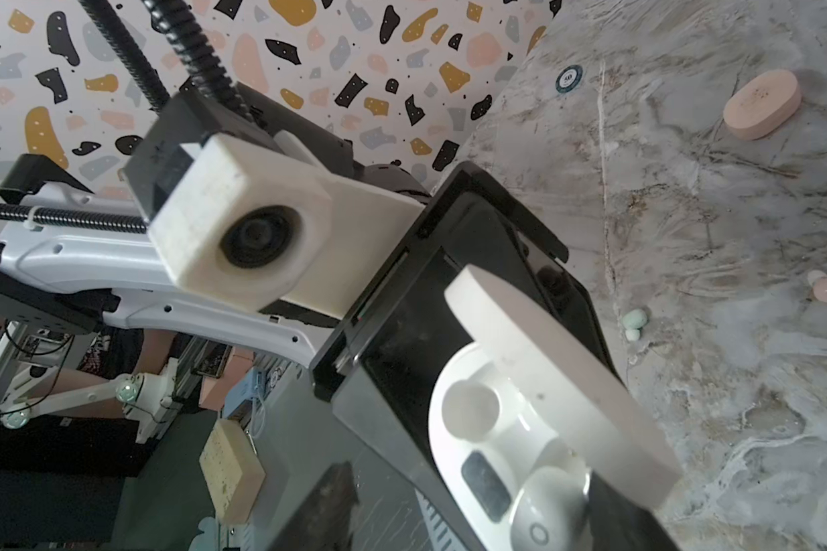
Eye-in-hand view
1. On which side of the gripper does the white earbud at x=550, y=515 appear in the picture, right or left?
right
2. As seen in this image, should the gripper go up or down to move away from the white lid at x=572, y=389?
down
3. For a robot that picked up the ribbed black conduit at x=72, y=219, which way would it carry it to reach the white earbud, left or right in the frame?
right
4. For the gripper to move toward the white earbud, is the correct image-space direction up or down?
down
5. In the picture, would the ribbed black conduit be moved right or left to get to the white lid?
right
6. Looking at the white earbud, would the ribbed black conduit have to come closer to the camera or go farther from it to end up there?
closer
7. Hey, in this wrist-cam shot, is the ribbed black conduit down or up from the white lid?
up
8. i need to know: does the ribbed black conduit go farther from the camera or closer to the camera when it's moved to the white lid?
closer
